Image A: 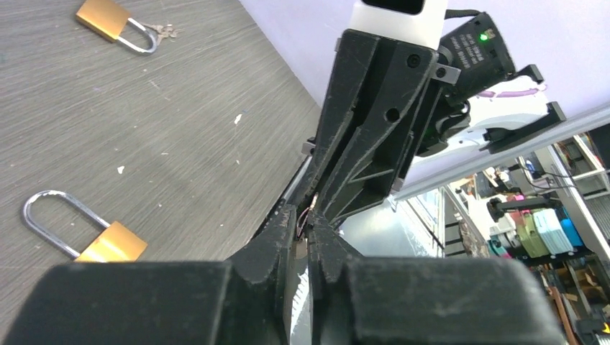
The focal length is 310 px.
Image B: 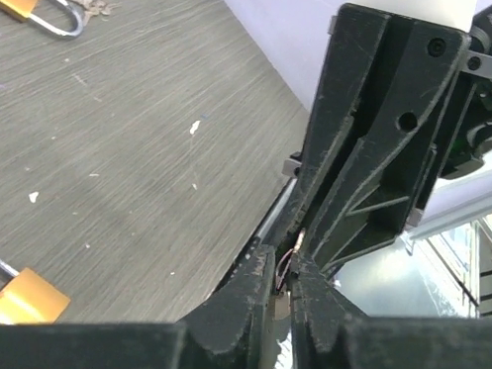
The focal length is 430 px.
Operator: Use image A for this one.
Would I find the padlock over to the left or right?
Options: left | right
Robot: left
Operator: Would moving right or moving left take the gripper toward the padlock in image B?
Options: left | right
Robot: left
